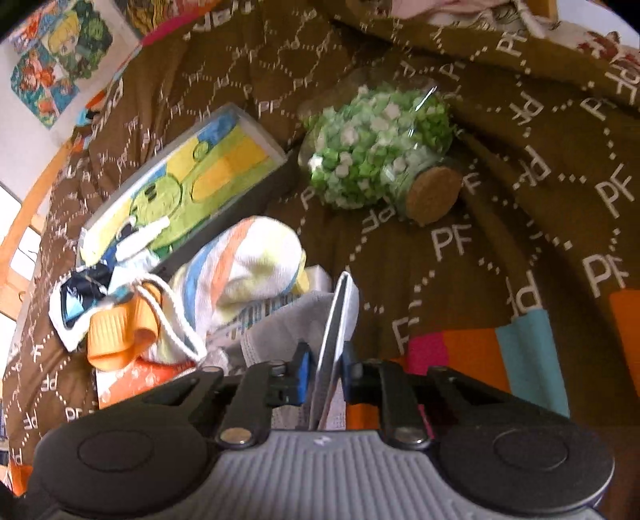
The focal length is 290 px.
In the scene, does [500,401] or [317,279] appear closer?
[500,401]

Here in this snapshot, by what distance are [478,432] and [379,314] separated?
14.1cm

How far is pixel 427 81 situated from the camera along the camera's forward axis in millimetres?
196

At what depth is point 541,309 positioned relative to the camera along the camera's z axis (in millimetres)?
132

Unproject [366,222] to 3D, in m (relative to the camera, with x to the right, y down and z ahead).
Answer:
(0.035, -0.046, 0.244)

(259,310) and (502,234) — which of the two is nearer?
(502,234)

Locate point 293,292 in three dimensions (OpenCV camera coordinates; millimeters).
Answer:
(-21, 10, 205)

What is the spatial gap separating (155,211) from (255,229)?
296mm

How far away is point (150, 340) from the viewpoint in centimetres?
19.5

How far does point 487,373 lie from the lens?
152mm

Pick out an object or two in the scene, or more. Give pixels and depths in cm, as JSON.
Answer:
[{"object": "brown patterned blanket", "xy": [520, 200], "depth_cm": 15.5}, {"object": "mask", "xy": [338, 320], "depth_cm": 12.7}]

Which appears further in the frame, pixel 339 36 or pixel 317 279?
pixel 339 36

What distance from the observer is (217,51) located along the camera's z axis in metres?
0.421

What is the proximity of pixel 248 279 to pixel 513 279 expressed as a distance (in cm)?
16.6

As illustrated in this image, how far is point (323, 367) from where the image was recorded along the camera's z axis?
117mm

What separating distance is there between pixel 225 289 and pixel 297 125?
0.242 m

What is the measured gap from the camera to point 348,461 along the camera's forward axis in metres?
0.050

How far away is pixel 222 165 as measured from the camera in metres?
0.378
